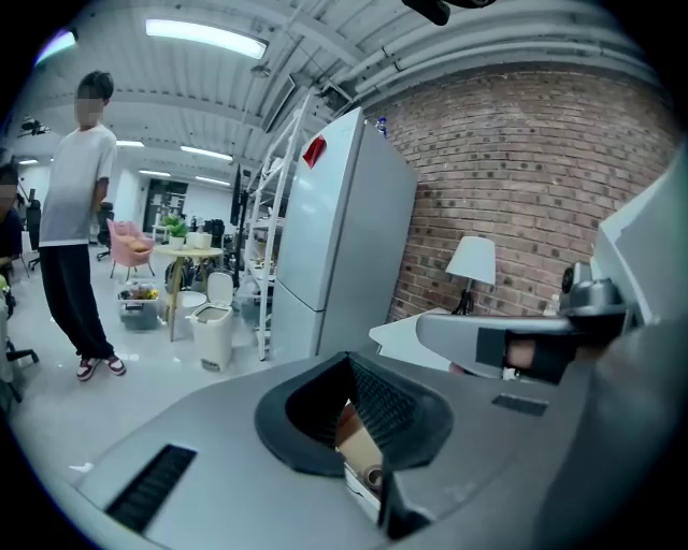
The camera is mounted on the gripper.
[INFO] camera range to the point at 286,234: 0.863m
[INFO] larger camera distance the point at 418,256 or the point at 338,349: The point at 418,256
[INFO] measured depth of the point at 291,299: 0.757m
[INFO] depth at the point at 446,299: 0.778m
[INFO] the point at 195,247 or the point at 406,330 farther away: The point at 195,247
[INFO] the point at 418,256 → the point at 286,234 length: 0.771m
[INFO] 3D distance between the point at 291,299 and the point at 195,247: 1.128m
